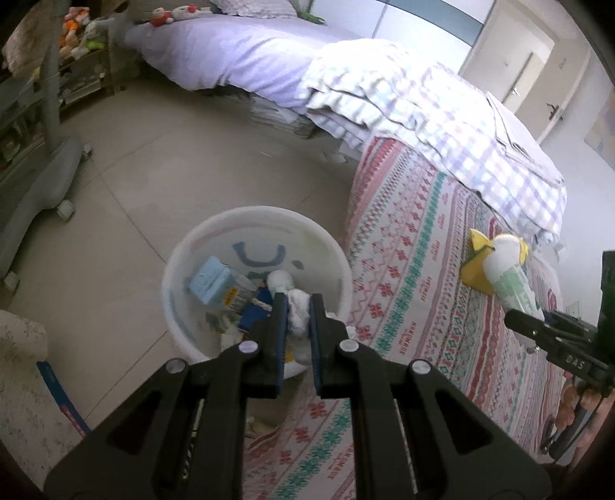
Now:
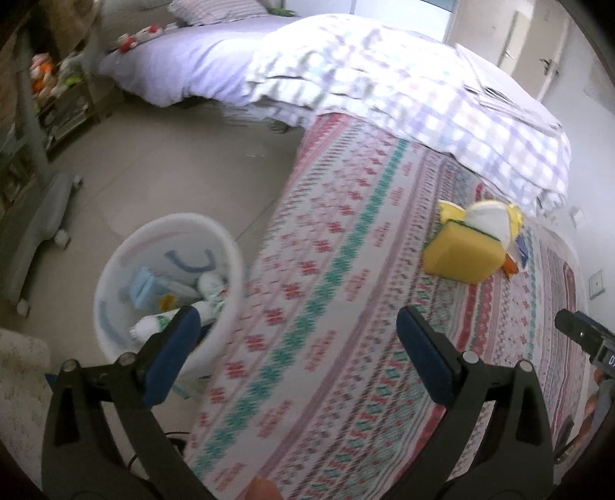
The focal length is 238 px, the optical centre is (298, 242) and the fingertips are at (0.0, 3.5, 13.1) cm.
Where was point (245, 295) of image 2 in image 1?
[353, 292]
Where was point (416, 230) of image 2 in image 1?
[455, 250]
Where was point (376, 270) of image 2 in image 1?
[435, 278]
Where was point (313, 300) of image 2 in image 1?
[400, 298]
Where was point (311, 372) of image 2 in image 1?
[403, 355]
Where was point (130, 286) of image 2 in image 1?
[194, 276]
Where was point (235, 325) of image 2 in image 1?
[349, 317]
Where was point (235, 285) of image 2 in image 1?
[349, 283]
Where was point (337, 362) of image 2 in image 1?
[418, 347]
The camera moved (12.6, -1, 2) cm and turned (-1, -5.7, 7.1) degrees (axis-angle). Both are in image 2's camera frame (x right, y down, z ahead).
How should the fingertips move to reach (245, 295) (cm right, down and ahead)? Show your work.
Same point in image 1: (353, 292)
Lens distortion: small
Corrected for the turn = (353, 292) rotated by (1, 5.7, -7.1) degrees = (384, 280)
Parallax in x = 384 - 245 = 139 px
Pixels from centre = 384 - 298 = 86 px
Depth = (focal length * move right - pixels from centre * move ahead) / parallax = (238 * 12.6 - 86 * 2) / 139 = (2998.8 - 172) / 139 = 2826.8 / 139 = 20.3 cm
Right of the camera ~ -4.7 cm
Down from the camera ~ 4.8 cm
Offset = (right, down, depth) - fingertips = (-4.7, 4.8, 20.3) - (0.0, 3.5, 13.1) = (-4.7, 1.3, 7.2) cm
Between the fingers? no
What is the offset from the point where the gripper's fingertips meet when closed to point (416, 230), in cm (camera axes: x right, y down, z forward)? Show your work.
Same point in image 1: (455, 250)
Lens distortion: too large to triangulate
Depth by eye ~ 25.6 cm
Right of the camera ~ 13.9 cm
Down from the camera ~ -1.4 cm
Offset = (right, down, depth) - fingertips = (13.9, -1.4, 25.6) - (0.0, 3.5, 13.1) = (13.9, -4.9, 12.5) cm
Between the fingers? no
